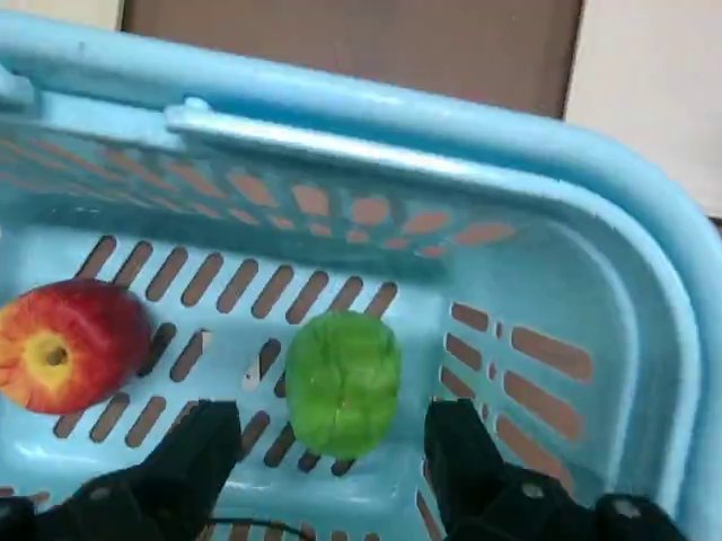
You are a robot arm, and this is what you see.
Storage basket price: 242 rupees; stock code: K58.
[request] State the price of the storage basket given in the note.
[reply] 242 rupees
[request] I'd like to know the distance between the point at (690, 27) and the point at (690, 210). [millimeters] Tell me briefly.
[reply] Best guess: 258 mm.
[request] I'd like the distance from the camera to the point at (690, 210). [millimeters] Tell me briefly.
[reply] Depth: 100 mm.
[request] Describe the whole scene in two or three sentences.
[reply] A light blue plastic basket with slotted sides and floor is seen from above. Inside it are a red and yellow fruit on the left and a green, lobed, pepper-like object near the middle. Two black gripper fingers reach in from the bottom edge, with a thin black cable between them.
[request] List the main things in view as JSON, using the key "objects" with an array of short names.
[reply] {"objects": ["blue plastic basket", "red and yellow fruit", "green pepper-like object", "black gripper fingers", "thin black cable"]}
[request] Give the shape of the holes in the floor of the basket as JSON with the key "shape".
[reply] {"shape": "elongated slots with rounded ends"}
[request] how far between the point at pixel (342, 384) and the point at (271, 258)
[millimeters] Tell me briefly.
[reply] They're about 101 mm apart.
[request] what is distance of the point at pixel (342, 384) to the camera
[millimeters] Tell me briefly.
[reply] 206 mm.
